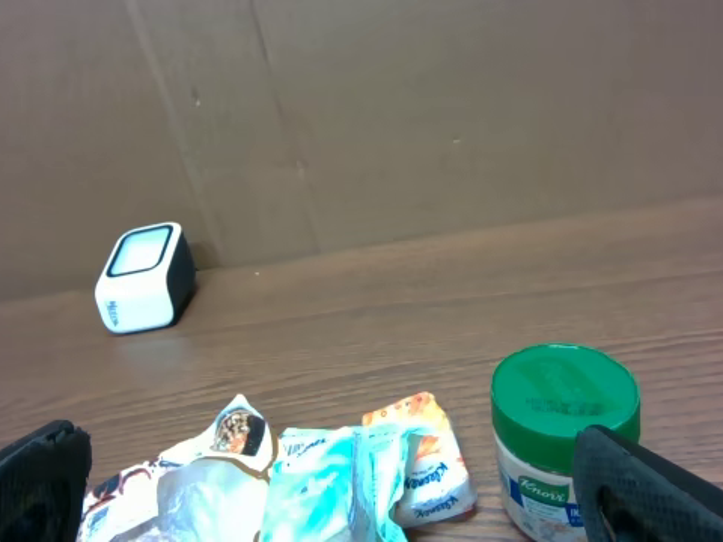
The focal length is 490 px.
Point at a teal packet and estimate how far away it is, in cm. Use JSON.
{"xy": [336, 488], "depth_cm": 22.3}
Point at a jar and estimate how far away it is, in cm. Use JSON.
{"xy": [564, 389], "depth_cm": 22.8}
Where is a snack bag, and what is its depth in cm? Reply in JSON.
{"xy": [440, 496], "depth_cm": 26.4}
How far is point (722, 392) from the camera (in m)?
0.31
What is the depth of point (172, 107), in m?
0.61
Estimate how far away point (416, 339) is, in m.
0.43
